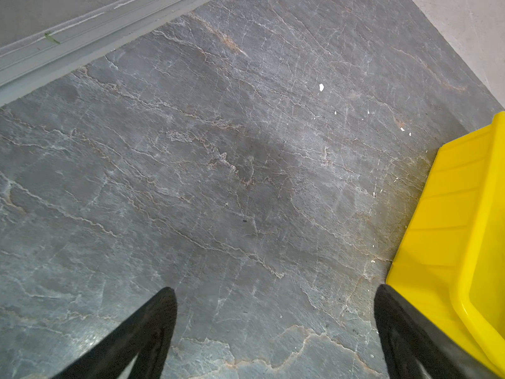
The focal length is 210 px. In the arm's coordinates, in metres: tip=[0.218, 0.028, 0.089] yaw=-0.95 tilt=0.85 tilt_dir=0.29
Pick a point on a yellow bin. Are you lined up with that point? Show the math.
Yellow bin: at (486, 267)
Going straight down, the gripper lands at: (237, 285)
Error right in the image ≈ 0.322 m
Error up in the image ≈ 0.007 m
Image right, in the arm's axes = (cos(yaw), sin(yaw)) = (cos(-0.95), sin(-0.95)) = (0.582, -0.813)
Image up, in the arm's axes = (-sin(yaw), cos(yaw)) = (0.813, 0.582)
Move = error right * image right + error up * image up = 0.322 * (0.582, -0.813) + 0.007 * (0.813, 0.582) = (0.193, -0.258) m
Goal = tip + move = (0.218, 0.028) + (0.193, -0.258) = (0.411, -0.230) m
Length of the move = sqrt(0.193^2 + (-0.258)^2) = 0.322 m
Lined up (within 0.02 m)? 0.322 >= 0.02, so no
